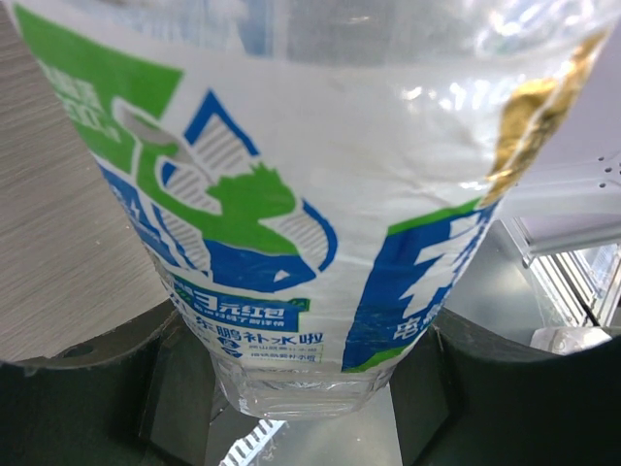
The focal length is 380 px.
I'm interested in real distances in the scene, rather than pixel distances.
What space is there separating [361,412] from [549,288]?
0.548 meters

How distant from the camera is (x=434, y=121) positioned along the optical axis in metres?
0.048

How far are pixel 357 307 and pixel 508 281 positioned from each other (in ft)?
2.566

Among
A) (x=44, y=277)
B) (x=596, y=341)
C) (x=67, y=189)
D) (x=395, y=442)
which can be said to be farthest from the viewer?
(x=596, y=341)

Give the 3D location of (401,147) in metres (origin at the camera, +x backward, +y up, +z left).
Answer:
(-0.050, 0.012, -0.012)

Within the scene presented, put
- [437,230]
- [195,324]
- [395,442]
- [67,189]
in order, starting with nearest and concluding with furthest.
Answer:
[437,230] < [195,324] < [67,189] < [395,442]

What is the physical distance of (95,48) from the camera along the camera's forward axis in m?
0.044

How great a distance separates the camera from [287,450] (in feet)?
1.519

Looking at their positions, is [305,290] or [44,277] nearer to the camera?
[305,290]

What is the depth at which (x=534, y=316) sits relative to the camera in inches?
30.22

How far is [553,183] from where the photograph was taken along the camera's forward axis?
438mm

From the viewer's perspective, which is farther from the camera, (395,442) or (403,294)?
(395,442)

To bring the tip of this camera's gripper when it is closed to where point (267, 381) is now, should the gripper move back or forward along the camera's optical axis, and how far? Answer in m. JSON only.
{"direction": "back", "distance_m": 0.045}

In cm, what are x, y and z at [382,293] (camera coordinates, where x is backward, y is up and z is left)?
(-7.0, -1.1, -1.3)

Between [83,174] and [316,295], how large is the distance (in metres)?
0.440

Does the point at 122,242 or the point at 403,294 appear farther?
the point at 122,242

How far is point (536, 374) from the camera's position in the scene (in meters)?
0.048

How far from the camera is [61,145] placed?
416 millimetres

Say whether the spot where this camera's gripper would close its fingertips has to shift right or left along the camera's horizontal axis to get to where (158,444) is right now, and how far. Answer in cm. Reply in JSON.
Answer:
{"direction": "left", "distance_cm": 3.1}

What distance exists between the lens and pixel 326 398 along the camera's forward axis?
114 mm

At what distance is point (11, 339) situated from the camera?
0.358 m

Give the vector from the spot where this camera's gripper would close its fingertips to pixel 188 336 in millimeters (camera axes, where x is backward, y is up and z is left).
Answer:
(46, -9, 30)

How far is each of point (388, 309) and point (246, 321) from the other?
29mm

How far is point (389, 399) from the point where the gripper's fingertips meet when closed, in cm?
47.4

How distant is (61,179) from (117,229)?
78 mm

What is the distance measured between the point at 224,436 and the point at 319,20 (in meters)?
0.475

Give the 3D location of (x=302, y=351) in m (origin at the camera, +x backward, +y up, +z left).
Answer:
(-0.088, -0.027, 0.002)
